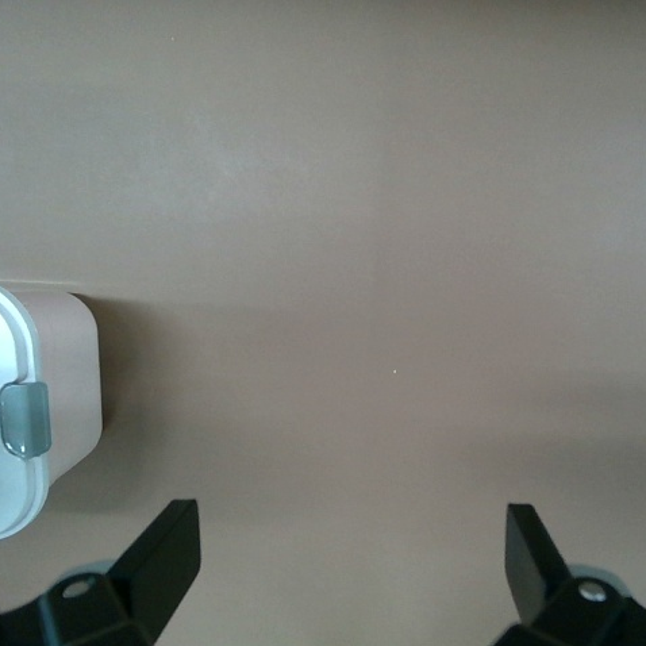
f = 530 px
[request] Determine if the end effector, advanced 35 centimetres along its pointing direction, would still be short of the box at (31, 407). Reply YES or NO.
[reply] NO
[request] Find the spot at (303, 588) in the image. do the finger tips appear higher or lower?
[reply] higher
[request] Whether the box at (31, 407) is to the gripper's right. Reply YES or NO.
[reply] NO
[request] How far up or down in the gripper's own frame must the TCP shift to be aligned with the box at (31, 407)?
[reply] down by 4.0 centimetres
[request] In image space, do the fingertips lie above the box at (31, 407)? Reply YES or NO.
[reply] NO
